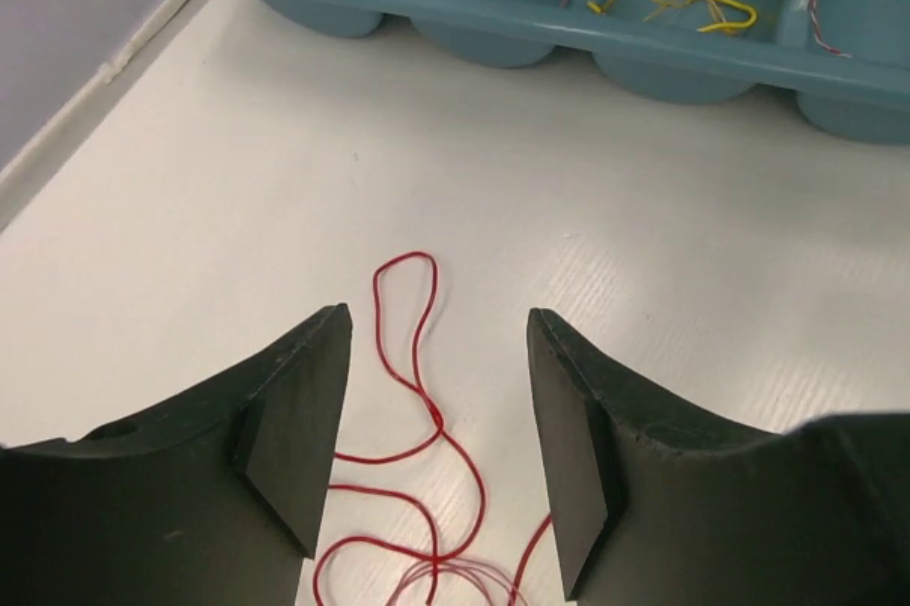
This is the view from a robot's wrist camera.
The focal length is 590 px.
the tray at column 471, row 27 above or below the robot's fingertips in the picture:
above
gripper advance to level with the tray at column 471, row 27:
224 mm
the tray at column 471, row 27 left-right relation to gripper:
right
